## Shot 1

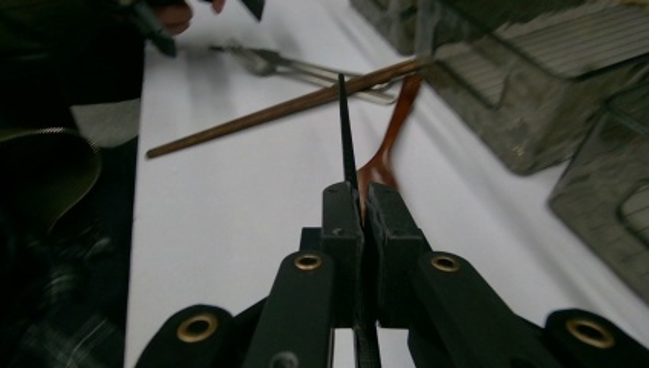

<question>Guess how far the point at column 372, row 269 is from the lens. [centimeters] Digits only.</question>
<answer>8.2</answer>
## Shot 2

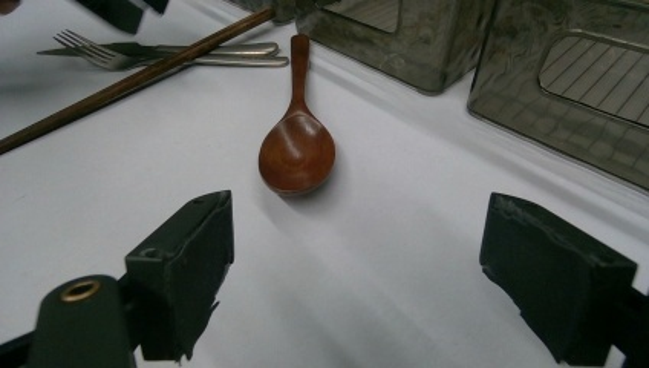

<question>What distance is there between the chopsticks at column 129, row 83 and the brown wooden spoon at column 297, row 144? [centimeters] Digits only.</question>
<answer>15.7</answer>
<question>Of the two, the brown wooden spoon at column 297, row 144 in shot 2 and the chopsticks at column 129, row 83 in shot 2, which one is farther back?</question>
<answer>chopsticks</answer>
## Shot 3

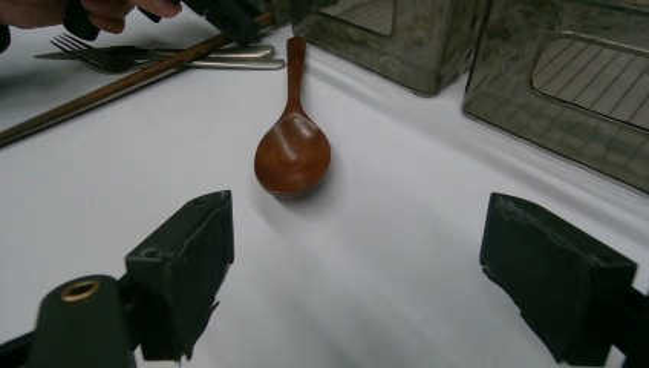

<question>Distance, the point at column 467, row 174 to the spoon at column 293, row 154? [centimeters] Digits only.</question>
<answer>9.4</answer>
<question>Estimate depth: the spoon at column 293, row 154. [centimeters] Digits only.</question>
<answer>18.1</answer>
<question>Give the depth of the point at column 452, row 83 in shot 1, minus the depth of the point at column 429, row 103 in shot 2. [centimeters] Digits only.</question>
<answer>3.8</answer>
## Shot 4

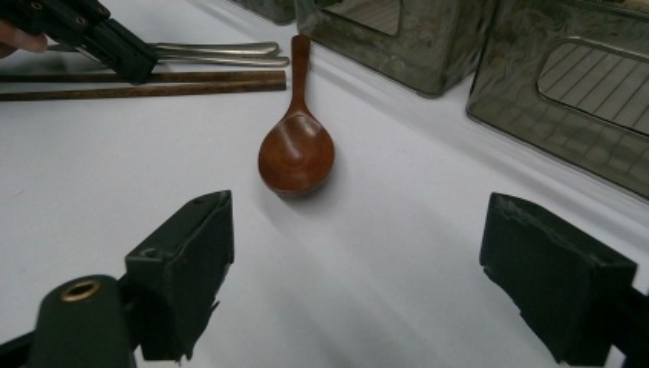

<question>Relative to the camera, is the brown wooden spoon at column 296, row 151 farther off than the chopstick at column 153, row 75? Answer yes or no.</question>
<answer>no</answer>
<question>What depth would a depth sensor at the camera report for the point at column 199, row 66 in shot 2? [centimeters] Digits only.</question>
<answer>27.3</answer>
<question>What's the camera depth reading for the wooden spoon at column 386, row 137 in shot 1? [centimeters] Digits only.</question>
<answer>24.8</answer>
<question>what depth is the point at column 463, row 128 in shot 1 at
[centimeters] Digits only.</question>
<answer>25.7</answer>
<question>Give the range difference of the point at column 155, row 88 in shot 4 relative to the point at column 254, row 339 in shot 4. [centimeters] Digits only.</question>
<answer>11.8</answer>
